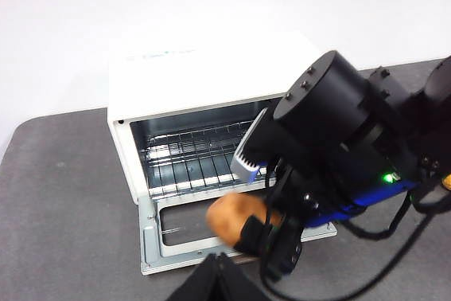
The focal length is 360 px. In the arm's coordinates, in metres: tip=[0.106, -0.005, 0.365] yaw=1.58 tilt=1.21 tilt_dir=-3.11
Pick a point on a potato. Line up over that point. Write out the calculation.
Potato: at (235, 216)
Where the gripper would land: below the image
Offset right in the image ≈ 0.009 m
Offset up in the image ≈ 0.187 m
Image right, in the arm's axes = (cos(yaw), sin(yaw)) = (cos(1.58), sin(1.58)) = (-0.009, 1.000)
Image up, in the arm's axes = (-sin(yaw), cos(yaw)) = (-1.000, -0.009)
Move = offset right × image right + offset up × image up = 0.009 × (-0.009, 1.000) + 0.187 × (-1.000, -0.009) = (-0.187, 0.007) m
New position = tip + move = (0.106, -0.005) + (-0.187, 0.007) = (-0.081, 0.002) m
Distance to move = √((-0.187)² + 0.007²) = 0.187 m
Already lined up (within 0.02 m)? 0.187 ≥ 0.02, so no
